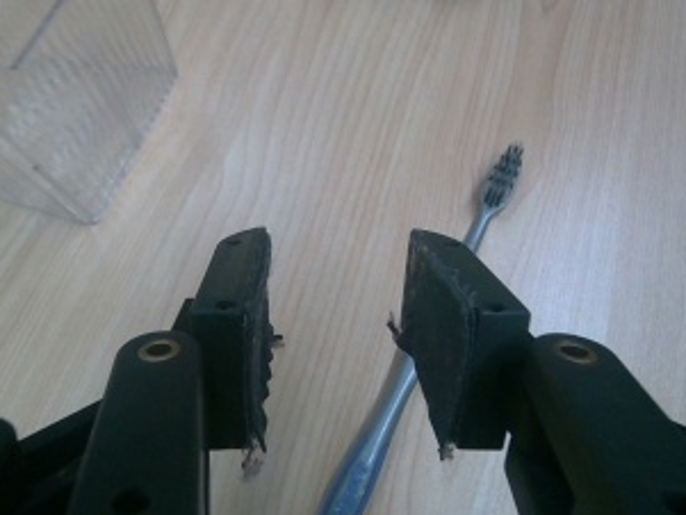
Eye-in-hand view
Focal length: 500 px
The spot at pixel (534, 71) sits 25.5 centimeters from the camera.
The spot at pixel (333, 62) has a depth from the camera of 25.9 centimeters.
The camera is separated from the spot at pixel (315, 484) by 18.2 centimeters.
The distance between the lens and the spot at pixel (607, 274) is 21.5 centimeters.
